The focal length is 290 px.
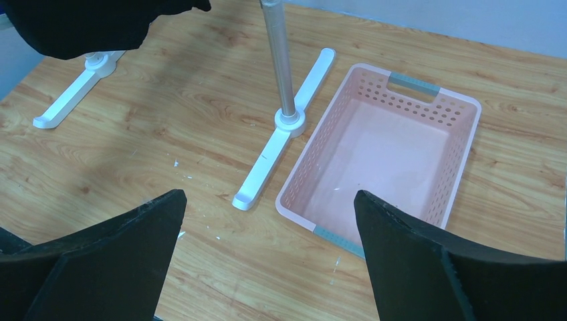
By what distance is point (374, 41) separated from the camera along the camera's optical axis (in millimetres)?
617

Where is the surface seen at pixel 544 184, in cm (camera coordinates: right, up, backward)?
(41.7, -4.0, -44.9)

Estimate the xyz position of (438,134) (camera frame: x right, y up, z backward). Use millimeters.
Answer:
(277, 43, -502)

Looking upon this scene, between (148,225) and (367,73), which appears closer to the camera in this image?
(148,225)

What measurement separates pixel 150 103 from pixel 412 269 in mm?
620

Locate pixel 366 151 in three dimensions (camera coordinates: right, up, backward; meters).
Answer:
(0.149, 0.013, -0.502)

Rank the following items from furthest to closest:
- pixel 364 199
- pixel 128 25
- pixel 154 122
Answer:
pixel 154 122 > pixel 128 25 > pixel 364 199

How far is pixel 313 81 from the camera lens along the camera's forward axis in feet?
1.83

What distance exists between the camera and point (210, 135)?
1.805 feet

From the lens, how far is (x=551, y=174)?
45.5 centimetres

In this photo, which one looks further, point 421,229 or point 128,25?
point 128,25

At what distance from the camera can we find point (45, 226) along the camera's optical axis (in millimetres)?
500

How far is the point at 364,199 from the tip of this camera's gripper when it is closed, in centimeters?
4.8

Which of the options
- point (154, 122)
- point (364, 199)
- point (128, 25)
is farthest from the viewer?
point (154, 122)

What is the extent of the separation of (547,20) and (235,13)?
2.060 feet

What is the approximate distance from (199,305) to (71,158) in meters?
0.39

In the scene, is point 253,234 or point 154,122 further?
point 154,122

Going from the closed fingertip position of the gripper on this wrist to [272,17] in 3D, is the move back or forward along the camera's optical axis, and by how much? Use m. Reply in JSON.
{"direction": "forward", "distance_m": 0.174}

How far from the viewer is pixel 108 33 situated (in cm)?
35.7

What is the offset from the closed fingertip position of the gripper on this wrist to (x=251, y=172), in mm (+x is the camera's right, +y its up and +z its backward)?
(-43, -3, -337)

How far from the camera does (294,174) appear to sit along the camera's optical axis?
0.41 metres

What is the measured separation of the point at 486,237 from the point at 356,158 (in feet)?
0.74

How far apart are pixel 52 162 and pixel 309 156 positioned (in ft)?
1.66

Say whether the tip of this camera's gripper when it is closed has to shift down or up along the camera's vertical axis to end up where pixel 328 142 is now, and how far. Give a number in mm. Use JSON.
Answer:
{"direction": "up", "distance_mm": 50}

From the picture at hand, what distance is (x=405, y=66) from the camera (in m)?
0.58

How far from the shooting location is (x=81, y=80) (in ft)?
2.05

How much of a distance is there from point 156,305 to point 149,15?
376mm
